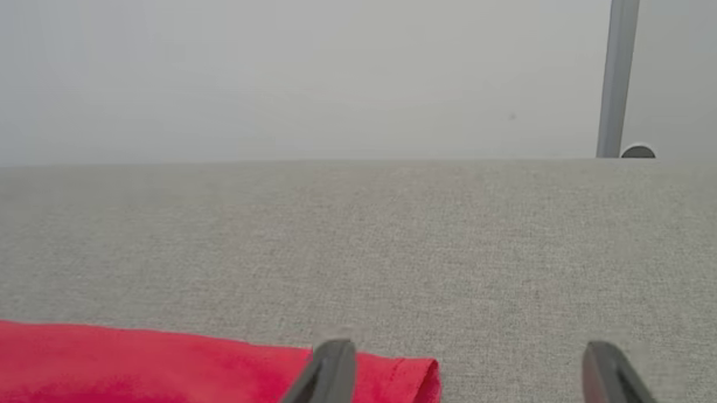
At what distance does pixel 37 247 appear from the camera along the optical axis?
16.21 inches

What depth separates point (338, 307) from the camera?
31.0 centimetres

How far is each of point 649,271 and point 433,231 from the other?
133 millimetres

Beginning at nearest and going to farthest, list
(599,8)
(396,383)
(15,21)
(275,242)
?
(396,383)
(275,242)
(599,8)
(15,21)

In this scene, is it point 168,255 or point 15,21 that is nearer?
point 168,255

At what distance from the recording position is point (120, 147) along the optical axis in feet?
2.825

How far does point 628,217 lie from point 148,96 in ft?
2.106

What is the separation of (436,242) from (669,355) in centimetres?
15.1

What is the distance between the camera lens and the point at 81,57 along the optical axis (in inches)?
31.45

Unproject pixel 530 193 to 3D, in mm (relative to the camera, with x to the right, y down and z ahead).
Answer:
(123, -6, 404)

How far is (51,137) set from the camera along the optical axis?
88.0cm

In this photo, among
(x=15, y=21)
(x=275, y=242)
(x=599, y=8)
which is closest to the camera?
(x=275, y=242)

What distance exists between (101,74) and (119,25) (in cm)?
7.7

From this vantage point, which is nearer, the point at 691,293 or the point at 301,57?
the point at 691,293

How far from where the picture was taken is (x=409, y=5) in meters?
0.655

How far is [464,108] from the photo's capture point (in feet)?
2.293

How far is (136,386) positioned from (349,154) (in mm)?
545

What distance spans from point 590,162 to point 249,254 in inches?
10.64

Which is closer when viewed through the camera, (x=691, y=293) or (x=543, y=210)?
(x=691, y=293)

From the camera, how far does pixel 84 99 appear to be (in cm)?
83.3

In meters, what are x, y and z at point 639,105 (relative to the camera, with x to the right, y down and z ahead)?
(0.351, -0.122, 0.693)

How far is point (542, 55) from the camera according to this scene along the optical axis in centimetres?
64.1

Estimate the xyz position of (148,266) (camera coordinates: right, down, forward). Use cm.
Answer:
(-12.4, 4.1, 37.0)
